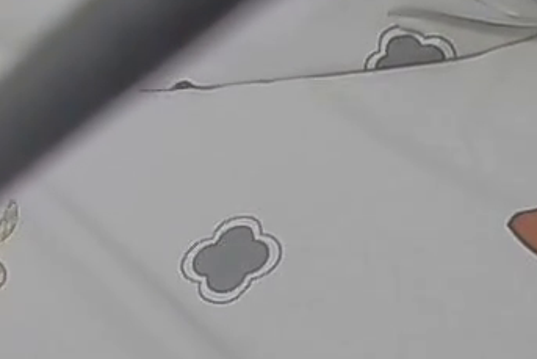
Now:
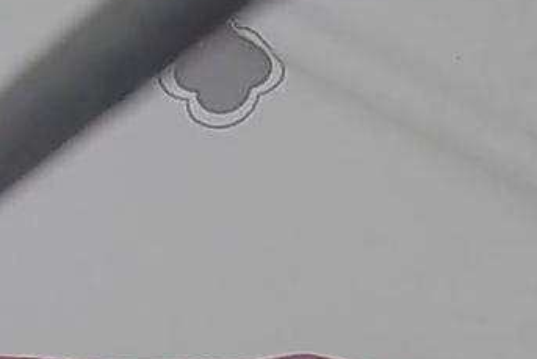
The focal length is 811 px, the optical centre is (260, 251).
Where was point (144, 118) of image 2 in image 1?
out of view
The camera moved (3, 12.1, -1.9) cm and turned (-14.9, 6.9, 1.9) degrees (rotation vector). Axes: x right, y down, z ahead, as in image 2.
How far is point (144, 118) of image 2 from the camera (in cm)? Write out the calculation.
Match in image 1: out of view, so can't triangulate
Depth by eye ≈ 27.8 cm
